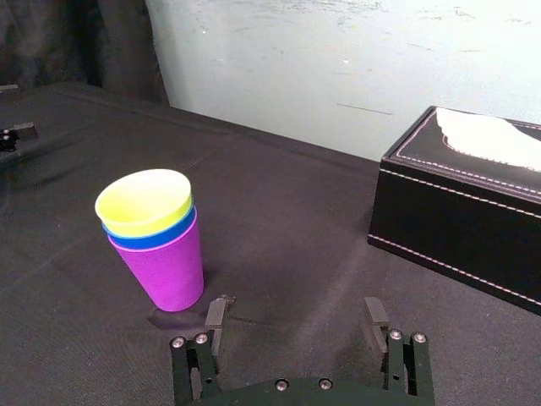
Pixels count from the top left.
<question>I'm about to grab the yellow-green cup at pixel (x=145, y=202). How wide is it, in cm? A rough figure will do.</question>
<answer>6 centimetres</answer>
